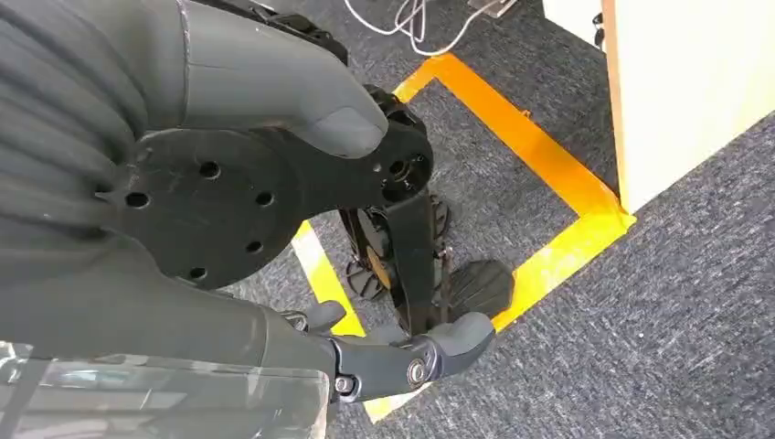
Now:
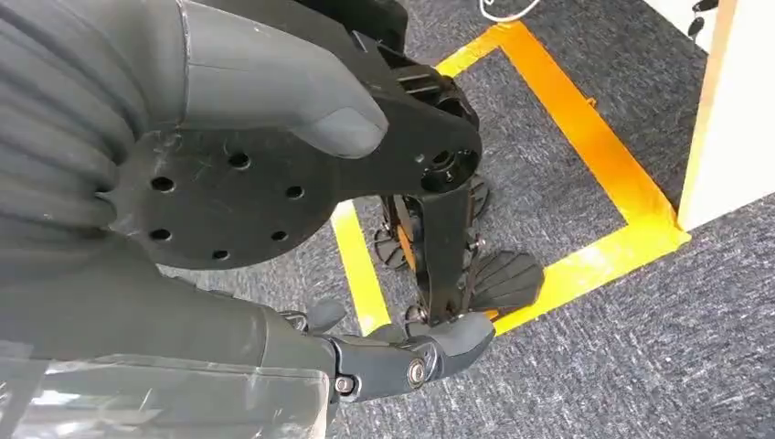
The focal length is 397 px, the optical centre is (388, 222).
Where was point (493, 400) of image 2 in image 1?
[488, 410]
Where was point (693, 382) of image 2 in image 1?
[667, 352]
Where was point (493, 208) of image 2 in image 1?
[455, 224]
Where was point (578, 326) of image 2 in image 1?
[555, 321]
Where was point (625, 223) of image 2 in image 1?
[577, 216]
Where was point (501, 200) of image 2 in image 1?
[461, 215]
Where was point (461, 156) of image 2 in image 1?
[415, 164]
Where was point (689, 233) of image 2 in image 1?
[634, 215]
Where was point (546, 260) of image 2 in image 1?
[513, 263]
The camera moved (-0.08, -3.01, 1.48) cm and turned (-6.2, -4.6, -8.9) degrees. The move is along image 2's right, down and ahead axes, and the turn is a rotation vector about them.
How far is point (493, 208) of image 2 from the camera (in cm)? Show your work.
Match in image 1: (455, 224)
Lens distortion: small
With the camera's turn undone = (455, 224) rotated by (6.2, 4.6, 8.9) degrees = (491, 194)
Shift in y = 194 − 208 = -14 px
Pixels from centre = 194 − 222 = -28 px
Depth = (focal length × move down − pixels from centre × move ahead) ÷ shift = (397 × (-3.01) − (-28) × 1.48) ÷ (-14) = (-1194.97 − (-41.44)) ÷ (-14) = -1153.53 ÷ (-14) = 82.4 cm
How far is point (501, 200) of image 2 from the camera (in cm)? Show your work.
Match in image 1: (461, 215)
Lens distortion: small
With the camera's turn undone = (461, 215) rotated by (6.2, 4.6, 8.9) degrees = (499, 186)
Shift in y = 186 − 200 = -14 px
Pixels from centre = 186 − 222 = -36 px
Depth = (focal length × move down − pixels from centre × move ahead) ÷ shift = (397 × (-3.01) − (-36) × 1.48) ÷ (-14) = (-1194.97 − (-53.28)) ÷ (-14) = -1141.69 ÷ (-14) = 81.5 cm
